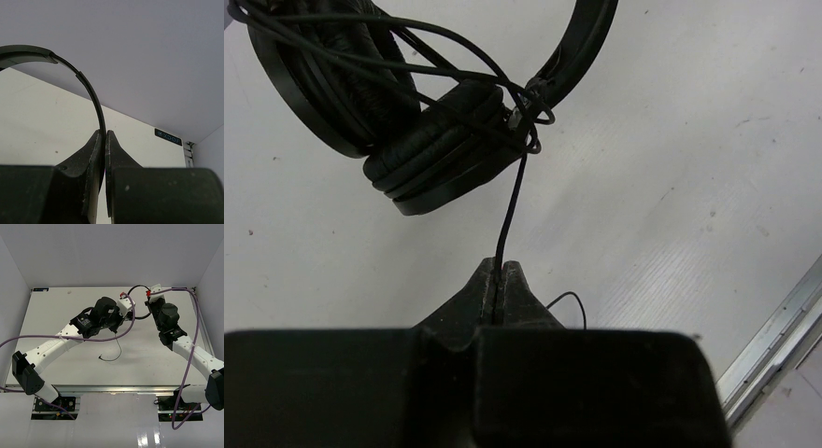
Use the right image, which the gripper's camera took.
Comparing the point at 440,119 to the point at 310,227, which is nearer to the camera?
the point at 440,119

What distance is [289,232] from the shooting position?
42.1 cm

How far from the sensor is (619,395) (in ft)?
0.10

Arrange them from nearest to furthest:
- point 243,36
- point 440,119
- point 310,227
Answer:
point 440,119 → point 310,227 → point 243,36

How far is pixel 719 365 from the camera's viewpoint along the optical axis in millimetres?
364

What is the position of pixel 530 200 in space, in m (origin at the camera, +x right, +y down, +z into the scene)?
(0.016, -0.030, 0.398)

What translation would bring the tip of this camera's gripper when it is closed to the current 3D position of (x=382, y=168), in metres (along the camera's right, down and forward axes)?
(-0.057, -0.044, 0.020)

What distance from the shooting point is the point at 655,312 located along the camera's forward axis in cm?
37.5

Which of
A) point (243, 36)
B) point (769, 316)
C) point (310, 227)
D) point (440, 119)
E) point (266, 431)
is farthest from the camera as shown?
point (243, 36)

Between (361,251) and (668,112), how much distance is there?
371 mm

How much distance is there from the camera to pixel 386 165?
168mm

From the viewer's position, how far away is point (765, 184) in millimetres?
376

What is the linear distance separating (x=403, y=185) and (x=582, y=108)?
284mm

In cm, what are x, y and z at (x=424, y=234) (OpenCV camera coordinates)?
(-10.0, 0.8, 40.6)

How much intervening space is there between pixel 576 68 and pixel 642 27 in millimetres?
297

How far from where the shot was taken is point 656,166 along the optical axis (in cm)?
38.9

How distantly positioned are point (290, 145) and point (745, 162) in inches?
20.12

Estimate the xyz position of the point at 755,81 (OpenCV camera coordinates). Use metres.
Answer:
(0.255, -0.156, 0.387)

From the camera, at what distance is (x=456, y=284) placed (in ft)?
1.30

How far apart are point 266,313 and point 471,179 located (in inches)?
14.96

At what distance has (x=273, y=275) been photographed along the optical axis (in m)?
0.42

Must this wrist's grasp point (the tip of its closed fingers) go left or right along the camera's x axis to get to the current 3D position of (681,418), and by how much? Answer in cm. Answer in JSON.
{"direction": "right", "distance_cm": 1.9}

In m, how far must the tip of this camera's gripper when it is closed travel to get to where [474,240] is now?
0.25

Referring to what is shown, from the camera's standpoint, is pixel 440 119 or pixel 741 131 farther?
pixel 741 131

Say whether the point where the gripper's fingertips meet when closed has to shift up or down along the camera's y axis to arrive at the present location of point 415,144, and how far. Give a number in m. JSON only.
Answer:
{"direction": "up", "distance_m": 0.054}

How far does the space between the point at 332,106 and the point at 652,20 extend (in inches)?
15.25

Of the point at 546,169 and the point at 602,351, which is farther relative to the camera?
the point at 546,169
